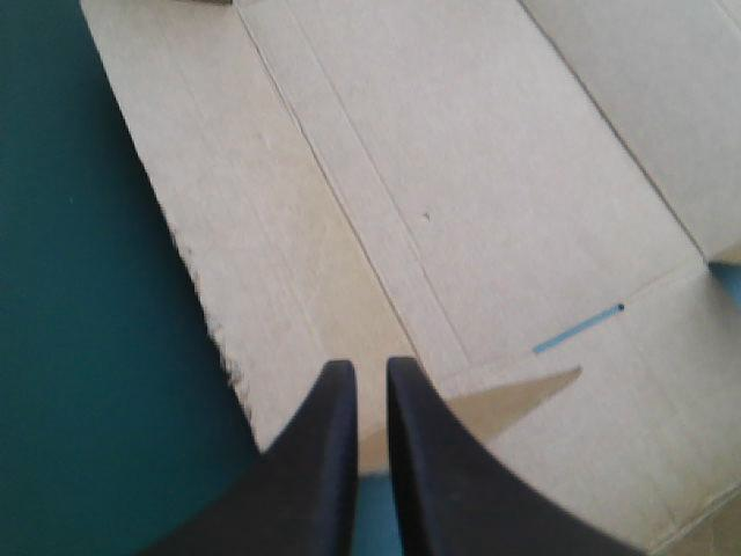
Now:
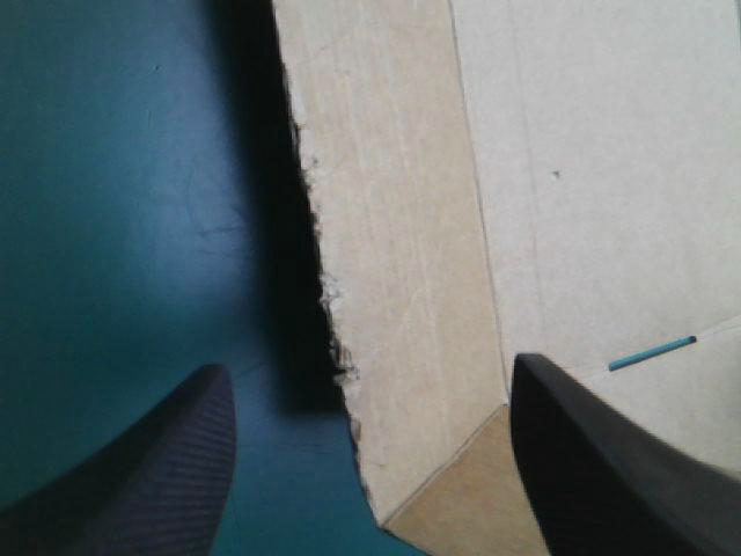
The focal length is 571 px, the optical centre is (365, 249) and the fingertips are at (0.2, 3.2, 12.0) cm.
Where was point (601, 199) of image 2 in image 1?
[473, 221]
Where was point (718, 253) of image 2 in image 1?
[615, 227]
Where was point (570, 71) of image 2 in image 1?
[413, 144]
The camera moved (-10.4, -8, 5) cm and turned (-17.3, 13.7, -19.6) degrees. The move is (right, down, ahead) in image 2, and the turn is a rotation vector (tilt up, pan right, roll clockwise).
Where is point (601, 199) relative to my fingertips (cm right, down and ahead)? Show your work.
In image 1: (473, 221)
Lens distortion: small
With the camera's turn undone = (473, 221) rotated by (17.3, -13.7, 19.6) degrees = (372, 62)
Disparity in x = 372 - 601 = -229 px
Pixels from centre = 372 - 365 = 7 px
Depth = (focal length * move right - pixels from centre * move ahead) / disparity = (571 * (-10.4) - 7 * 5) / (-229) = (-5938.4 - 35) / (-229) = -5973.4 / (-229) = 26.1 cm
Right of the camera = (x - centre x) * depth / focal length = (601 - 365) * 26.1 / 571 = 10.8 cm
Down from the camera = (y - centre y) * depth / focal length = (199 - 249) * 26.1 / 571 = -2.3 cm
Offset = (right, down, depth) - fingertips = (10.8, -2.3, 26.1) - (0.2, 3.2, 12.0) = (10.6, -5.5, 14.1) cm
Would closing now pinch that exact spot? no
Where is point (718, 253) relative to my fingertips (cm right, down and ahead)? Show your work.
In image 1: (615, 227)
Lens distortion: small
With the camera's turn undone = (615, 227) rotated by (17.3, -13.7, 19.6) degrees = (495, 120)
Disparity in x = 495 - 718 = -223 px
Pixels from centre = 495 - 365 = 130 px
Depth = (focal length * move right - pixels from centre * move ahead) / disparity = (571 * (-10.4) - 130 * 5) / (-223) = (-5938.4 - 650) / (-223) = -6588.4 / (-223) = 29.5 cm
Right of the camera ~ 17.9 cm
Down from the camera ~ 0.2 cm
Offset = (right, down, depth) - fingertips = (17.9, 0.2, 29.5) - (0.2, 3.2, 12.0) = (17.7, -3.0, 17.5) cm
Would closing now pinch that exact spot? no
